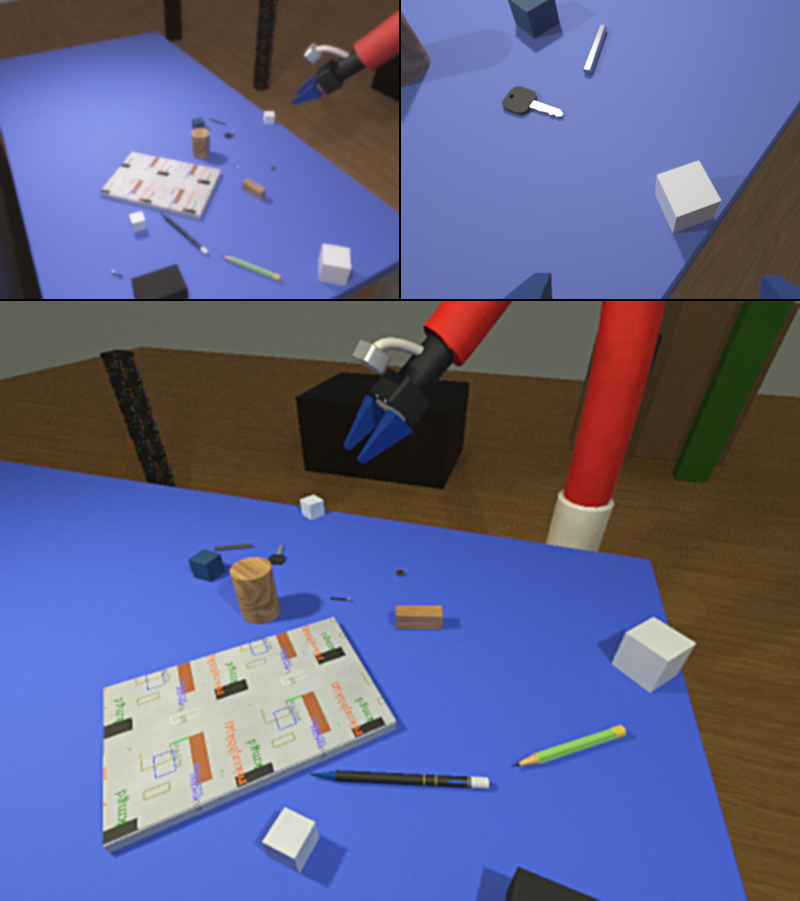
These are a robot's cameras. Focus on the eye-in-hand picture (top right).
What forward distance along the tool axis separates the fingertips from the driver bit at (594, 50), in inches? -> roughly 8.2 in
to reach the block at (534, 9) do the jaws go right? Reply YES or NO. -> NO
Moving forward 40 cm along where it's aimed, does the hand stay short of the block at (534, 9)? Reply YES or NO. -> NO
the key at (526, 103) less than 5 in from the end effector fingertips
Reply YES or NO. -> NO
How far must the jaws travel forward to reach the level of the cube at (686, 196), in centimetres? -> roughly 9.4 cm
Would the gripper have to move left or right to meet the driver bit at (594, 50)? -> left
